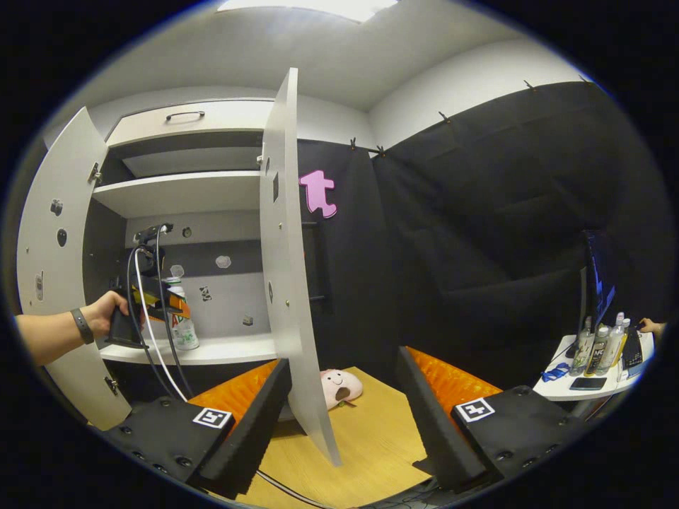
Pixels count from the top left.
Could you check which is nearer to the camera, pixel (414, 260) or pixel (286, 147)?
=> pixel (286, 147)
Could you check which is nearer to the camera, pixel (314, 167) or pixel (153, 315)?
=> pixel (153, 315)
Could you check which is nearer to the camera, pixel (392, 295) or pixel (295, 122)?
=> pixel (295, 122)
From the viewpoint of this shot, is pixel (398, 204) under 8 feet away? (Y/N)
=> Y
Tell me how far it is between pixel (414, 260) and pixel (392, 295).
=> 0.9 feet
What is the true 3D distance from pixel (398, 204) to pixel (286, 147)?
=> 4.0 feet
